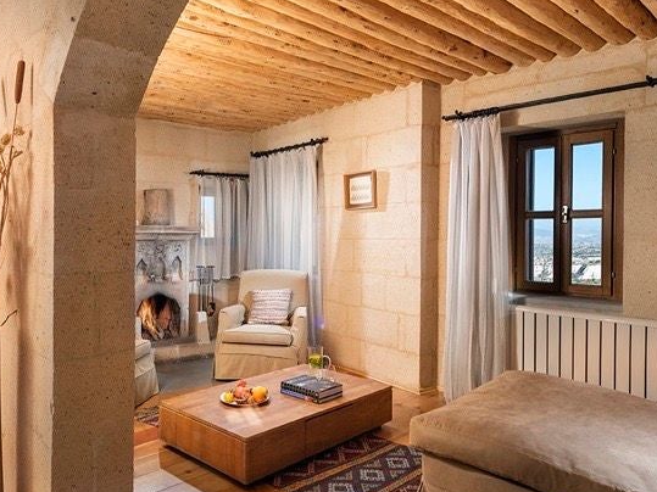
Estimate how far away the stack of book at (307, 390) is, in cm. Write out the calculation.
Opposite edges: (282, 381), (341, 395)
Actual size ~ 36.8 cm
Size in pixels = sqrt((341 - 282)**2 + (395 - 381)**2) = 61 px
Focal length ~ 520 px
Distance from the camera = focal length * actual size / size in pixels = 520 * 36.8 / 61 = 313.7 cm
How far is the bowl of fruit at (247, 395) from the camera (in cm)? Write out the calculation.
Opposite edges: (219, 395), (270, 395)
Actual size ~ 29.7 cm
Size in pixels = 270 - 219 = 51 px
Distance from the camera = focal length * actual size / size in pixels = 520 * 29.7 / 51 = 302.8 cm
